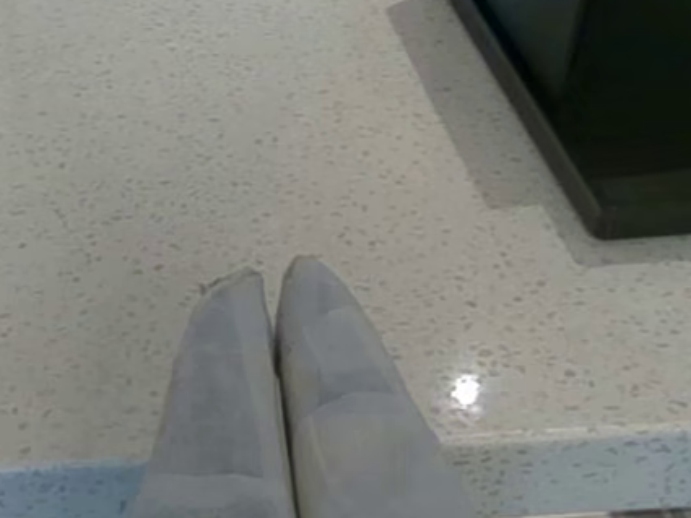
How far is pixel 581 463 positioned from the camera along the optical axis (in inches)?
12.73

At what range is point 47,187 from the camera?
15.83 inches

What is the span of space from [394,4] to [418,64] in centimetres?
5.6

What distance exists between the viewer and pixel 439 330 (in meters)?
0.355

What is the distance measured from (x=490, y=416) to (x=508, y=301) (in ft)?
0.180

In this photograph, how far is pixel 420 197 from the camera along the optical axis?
0.411 meters

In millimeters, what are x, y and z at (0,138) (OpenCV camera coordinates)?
(-143, -50, 426)

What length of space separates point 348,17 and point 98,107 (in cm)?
13.8

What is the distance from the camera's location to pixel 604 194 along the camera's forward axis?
0.395 meters

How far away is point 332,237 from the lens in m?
0.387

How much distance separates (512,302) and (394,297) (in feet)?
0.129

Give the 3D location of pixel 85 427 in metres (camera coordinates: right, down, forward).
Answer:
(-0.079, 0.051, 0.309)

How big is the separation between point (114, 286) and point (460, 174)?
0.144 m

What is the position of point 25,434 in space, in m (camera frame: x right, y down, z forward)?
(-0.097, 0.053, 0.305)

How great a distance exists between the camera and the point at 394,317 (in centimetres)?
35.7

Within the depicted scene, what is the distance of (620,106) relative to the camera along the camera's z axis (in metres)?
0.434

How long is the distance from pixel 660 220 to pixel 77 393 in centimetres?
21.3

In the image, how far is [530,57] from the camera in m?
0.459
